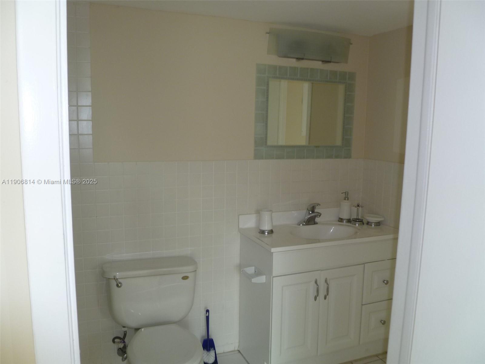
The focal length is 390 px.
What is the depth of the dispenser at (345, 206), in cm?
271.1
